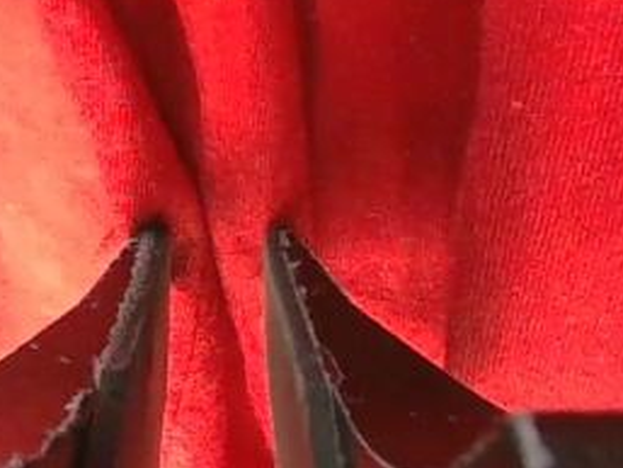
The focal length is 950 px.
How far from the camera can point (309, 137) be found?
0.131 m

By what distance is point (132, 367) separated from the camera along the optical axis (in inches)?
4.12

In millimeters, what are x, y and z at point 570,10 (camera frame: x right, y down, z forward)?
(28, -24, 102)

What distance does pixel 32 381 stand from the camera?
0.089m

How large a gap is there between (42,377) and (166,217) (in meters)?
0.052

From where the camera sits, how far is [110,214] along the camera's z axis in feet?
0.475

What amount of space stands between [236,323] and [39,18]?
0.055 metres

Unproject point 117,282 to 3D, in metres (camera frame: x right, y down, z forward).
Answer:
(-0.025, 0.006, 0.121)

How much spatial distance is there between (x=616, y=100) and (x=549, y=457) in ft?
0.245

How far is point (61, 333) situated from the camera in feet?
0.335

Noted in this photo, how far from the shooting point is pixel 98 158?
137mm

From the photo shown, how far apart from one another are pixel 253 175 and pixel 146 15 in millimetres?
26

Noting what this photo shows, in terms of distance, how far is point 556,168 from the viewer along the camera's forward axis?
11.4cm

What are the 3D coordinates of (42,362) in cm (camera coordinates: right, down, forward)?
(-2.7, 1.3, 9.4)

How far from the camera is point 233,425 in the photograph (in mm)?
158

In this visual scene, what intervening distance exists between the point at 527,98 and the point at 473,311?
34 millimetres

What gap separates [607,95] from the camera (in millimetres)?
106
